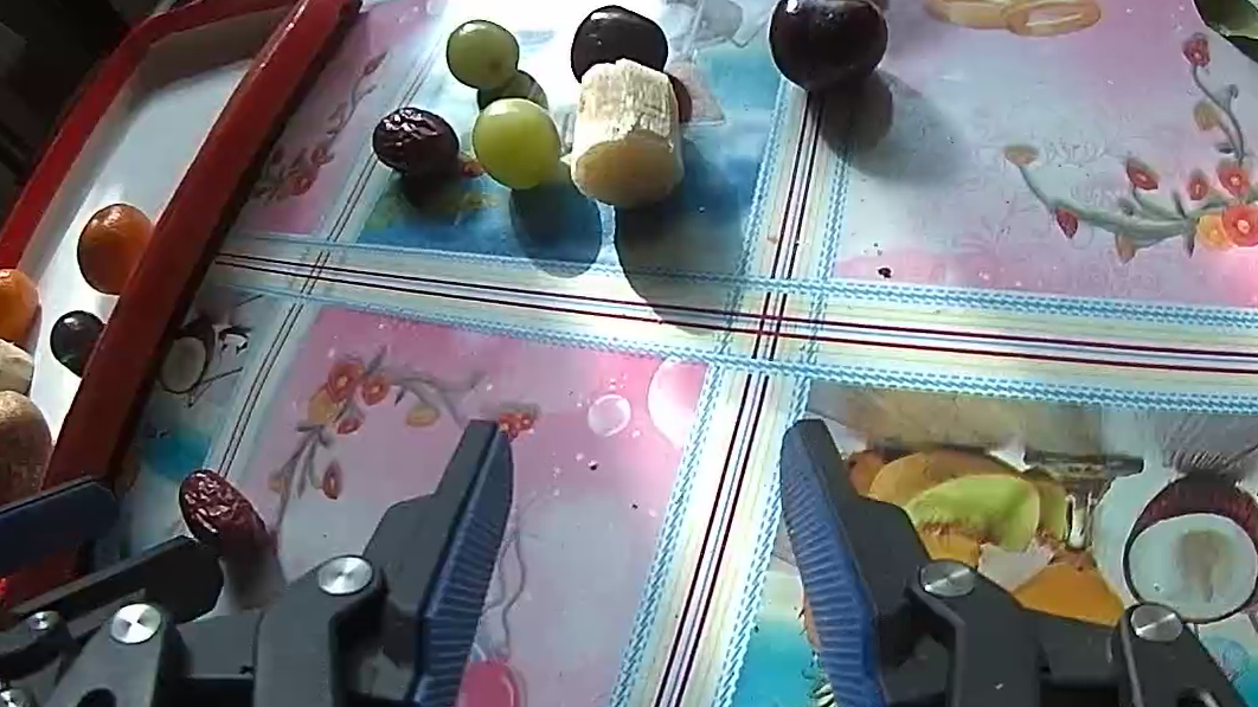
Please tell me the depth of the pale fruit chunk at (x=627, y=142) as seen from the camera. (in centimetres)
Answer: 16.8 cm or so.
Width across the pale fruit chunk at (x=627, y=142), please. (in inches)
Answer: 1.0 in, roughly.
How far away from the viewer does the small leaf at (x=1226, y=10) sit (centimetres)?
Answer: The camera is 15.5 cm from the small leaf at (x=1226, y=10).
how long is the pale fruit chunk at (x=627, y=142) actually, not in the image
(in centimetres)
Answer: Around 3.7 cm, longest side.
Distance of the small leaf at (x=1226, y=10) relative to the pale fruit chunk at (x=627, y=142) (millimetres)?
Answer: The distance is about 183 mm.
